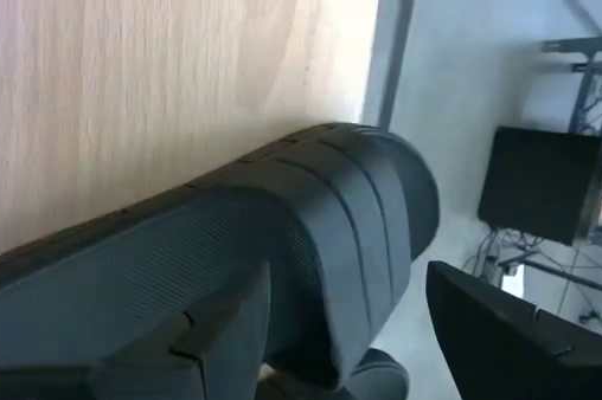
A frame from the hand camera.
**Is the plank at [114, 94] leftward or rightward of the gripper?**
left

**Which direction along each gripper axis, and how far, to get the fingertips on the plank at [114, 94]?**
left by 0.085 m, up by 0.046 m, forward by 0.049 m

